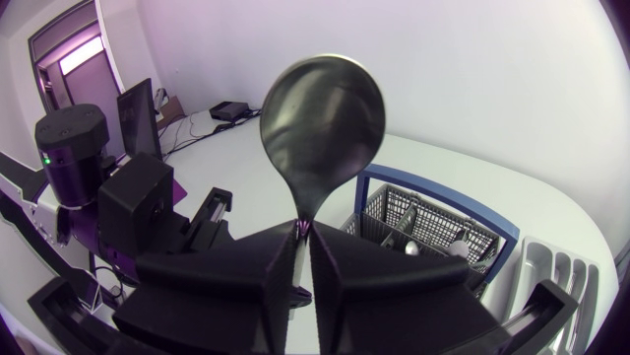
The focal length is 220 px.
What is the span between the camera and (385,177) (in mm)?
240

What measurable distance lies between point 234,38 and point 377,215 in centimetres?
99.3

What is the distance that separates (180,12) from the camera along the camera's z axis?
3.481 feet

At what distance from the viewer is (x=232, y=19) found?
2.743 ft

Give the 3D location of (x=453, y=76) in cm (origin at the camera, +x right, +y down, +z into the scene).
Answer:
(38.5, -23.5, 46.0)

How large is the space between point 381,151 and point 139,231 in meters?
0.623

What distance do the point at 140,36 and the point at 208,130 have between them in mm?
2028

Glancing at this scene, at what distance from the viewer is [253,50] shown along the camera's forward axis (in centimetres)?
88.6

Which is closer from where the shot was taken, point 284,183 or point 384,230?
point 384,230

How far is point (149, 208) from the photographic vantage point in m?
0.097

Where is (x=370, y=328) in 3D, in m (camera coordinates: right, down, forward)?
(0.013, 0.032, 0.034)

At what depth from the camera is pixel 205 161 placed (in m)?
0.792

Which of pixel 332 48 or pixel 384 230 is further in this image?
pixel 332 48

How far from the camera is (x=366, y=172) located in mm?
258

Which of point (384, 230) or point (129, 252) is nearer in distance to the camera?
point (129, 252)

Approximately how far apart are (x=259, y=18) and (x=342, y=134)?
2.980 ft

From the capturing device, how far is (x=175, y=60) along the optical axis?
4.937ft

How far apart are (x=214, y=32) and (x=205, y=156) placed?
70.6 cm

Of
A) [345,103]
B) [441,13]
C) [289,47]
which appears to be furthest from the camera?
[289,47]

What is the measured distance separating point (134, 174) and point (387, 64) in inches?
25.63

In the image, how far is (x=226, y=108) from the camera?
106.8 centimetres

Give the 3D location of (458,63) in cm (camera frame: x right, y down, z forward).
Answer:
(38.8, -26.2, 43.0)

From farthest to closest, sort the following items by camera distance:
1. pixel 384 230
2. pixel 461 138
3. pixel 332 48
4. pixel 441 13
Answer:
pixel 332 48 → pixel 461 138 → pixel 441 13 → pixel 384 230
